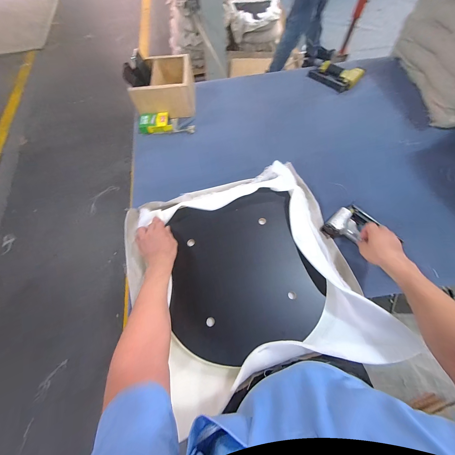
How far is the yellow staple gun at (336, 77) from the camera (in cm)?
91.9
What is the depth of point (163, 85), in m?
0.804
